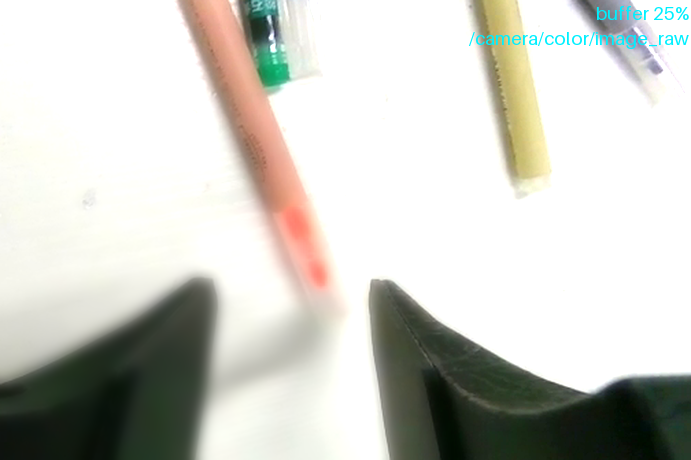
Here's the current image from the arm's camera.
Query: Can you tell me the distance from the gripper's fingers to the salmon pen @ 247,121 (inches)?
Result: Around 1.9 in.
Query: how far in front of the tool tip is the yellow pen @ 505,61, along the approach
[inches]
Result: Around 3.1 in.
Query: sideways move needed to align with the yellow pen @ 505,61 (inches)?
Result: Right by 2.8 in.
